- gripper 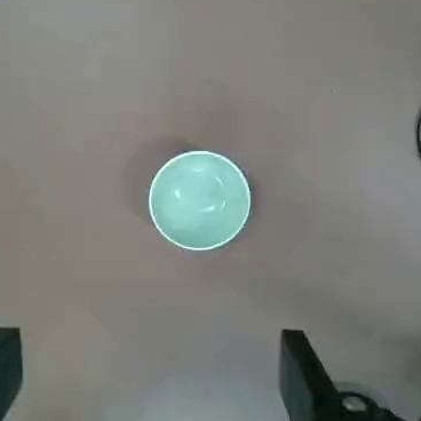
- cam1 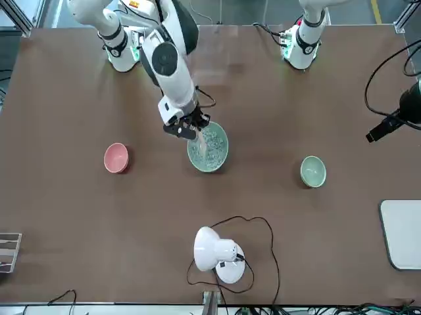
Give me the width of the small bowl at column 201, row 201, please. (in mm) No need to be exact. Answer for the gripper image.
124

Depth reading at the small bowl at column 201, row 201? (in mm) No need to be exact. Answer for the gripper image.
568

